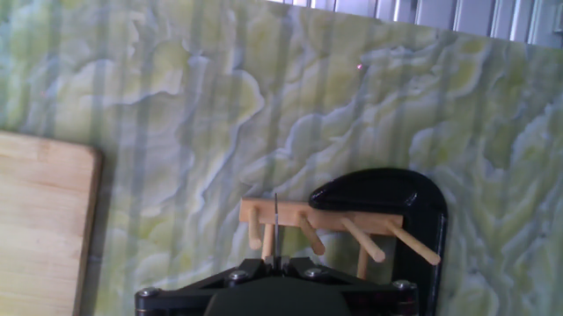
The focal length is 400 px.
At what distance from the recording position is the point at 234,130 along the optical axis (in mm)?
372

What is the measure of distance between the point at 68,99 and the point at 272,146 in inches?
7.33

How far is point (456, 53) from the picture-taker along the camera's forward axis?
0.385 metres

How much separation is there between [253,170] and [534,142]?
28.4 centimetres

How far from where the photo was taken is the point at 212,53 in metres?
0.362

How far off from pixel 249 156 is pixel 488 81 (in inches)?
9.65

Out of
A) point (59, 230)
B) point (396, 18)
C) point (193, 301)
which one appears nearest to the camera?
point (193, 301)

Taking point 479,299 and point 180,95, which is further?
point 479,299

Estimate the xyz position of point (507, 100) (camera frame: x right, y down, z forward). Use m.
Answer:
(0.220, -0.053, 0.395)

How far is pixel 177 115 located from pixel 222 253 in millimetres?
138

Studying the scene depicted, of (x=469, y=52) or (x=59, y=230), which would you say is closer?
(x=59, y=230)

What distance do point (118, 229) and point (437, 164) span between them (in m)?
0.313

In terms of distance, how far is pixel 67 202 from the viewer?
0.348 metres

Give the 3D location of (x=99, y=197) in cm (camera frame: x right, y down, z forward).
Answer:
(-16.9, 3.9, 36.6)

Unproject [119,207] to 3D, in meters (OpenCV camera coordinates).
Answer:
(-0.153, 0.049, 0.369)

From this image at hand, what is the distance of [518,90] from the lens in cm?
39.5

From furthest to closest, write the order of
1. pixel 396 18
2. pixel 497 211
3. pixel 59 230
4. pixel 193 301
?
pixel 497 211 → pixel 396 18 → pixel 59 230 → pixel 193 301

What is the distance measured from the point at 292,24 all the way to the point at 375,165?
15.6 centimetres

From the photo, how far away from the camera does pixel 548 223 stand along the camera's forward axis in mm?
414

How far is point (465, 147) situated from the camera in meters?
0.396

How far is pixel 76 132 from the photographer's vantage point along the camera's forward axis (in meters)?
0.358

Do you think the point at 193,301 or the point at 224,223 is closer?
the point at 193,301

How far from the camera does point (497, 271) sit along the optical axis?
41.4cm
